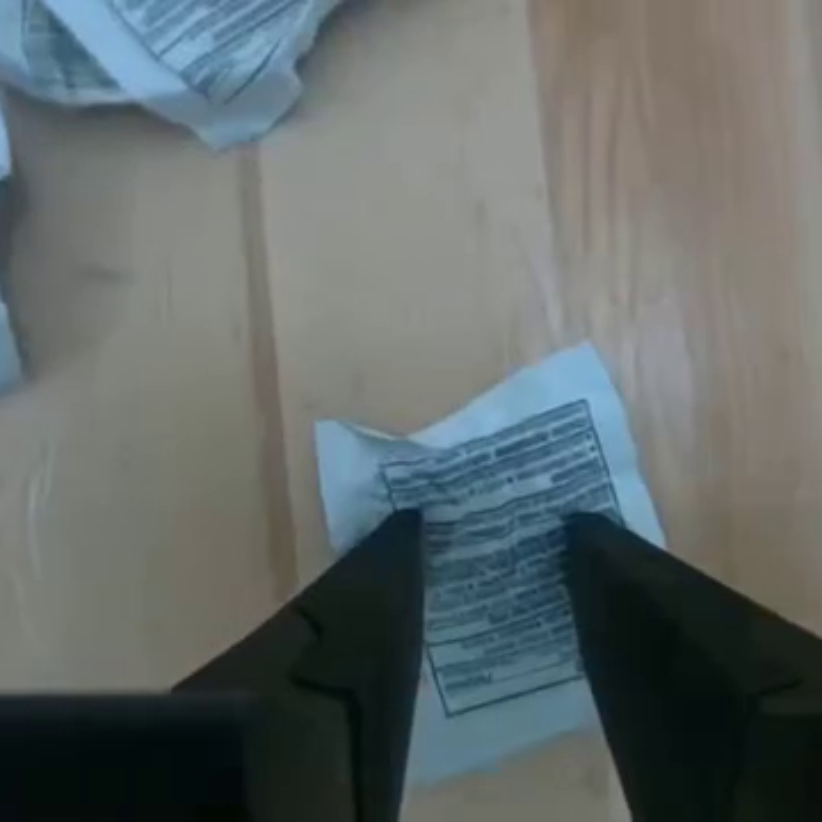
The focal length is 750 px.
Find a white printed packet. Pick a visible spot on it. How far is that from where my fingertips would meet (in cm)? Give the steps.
Where the fingertips would meet: pixel (497, 540), depth ≈ 10.9 cm
White printed packet: pixel (526, 460), depth ≈ 9.8 cm
Ahead = object depth − fingertip depth = 9.8 − 10.9 = -1.1 cm
Right of the fingertips ≈ 0.3 cm
Down from the fingertips ≈ -1.2 cm
Distance = √(ahead² + right² + down²) = √((-1.1)² + 0.3² + (-1.2)²) = 1.7 cm
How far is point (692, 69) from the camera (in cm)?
9.9
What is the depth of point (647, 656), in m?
0.077
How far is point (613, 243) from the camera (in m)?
0.099
